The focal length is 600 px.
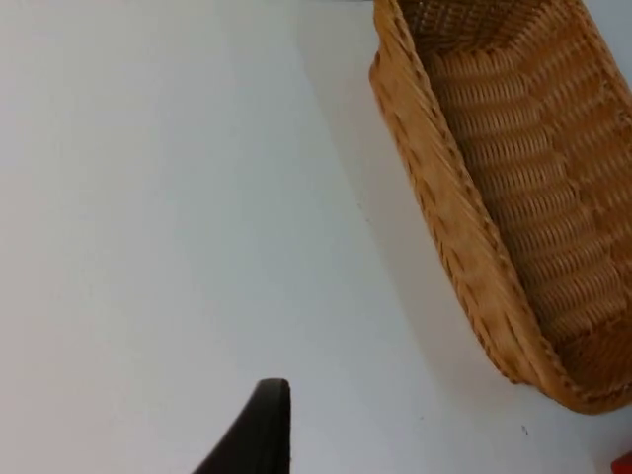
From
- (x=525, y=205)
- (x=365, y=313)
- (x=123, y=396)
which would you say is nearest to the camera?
(x=123, y=396)

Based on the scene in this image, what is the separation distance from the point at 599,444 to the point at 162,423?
29.0cm

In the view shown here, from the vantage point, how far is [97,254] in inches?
12.53

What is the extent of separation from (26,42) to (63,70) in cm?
2.5

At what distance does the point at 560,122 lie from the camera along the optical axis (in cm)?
47.5

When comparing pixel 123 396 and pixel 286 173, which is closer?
pixel 123 396

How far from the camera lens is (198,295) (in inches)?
13.09

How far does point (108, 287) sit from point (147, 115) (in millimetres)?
111

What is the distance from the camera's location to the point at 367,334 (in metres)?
0.367

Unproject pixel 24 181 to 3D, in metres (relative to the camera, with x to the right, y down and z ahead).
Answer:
(-0.153, -0.035, 0.317)

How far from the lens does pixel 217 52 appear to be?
400 millimetres

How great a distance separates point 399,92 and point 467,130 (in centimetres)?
8.8

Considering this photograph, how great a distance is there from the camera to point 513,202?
1.477 feet

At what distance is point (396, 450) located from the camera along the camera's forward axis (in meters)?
0.347

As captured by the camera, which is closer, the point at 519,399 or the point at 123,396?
the point at 123,396

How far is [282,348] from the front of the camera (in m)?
0.341

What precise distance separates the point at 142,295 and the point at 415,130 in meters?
0.198

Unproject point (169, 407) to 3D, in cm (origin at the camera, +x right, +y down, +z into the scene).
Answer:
(-7.5, 8.0, 30.4)

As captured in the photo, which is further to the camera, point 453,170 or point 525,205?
point 525,205

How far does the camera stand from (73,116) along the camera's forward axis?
34.2 cm

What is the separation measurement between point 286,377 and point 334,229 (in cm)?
10.1

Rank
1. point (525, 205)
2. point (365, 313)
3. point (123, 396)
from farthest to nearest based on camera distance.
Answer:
point (525, 205)
point (365, 313)
point (123, 396)

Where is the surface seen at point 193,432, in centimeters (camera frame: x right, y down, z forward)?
(-6.3, 9.2, 30.4)
